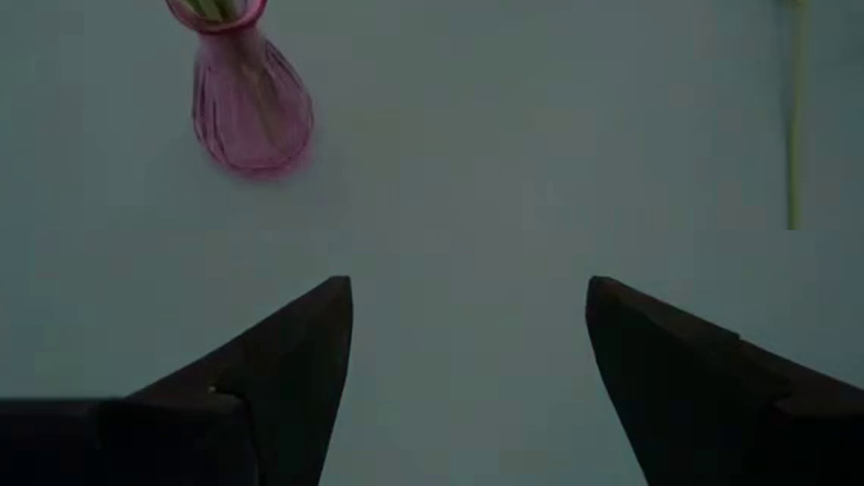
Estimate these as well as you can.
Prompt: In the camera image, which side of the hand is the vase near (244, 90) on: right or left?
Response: left

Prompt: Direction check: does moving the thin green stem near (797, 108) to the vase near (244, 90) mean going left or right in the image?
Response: left

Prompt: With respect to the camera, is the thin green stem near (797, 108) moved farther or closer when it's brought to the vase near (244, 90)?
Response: closer

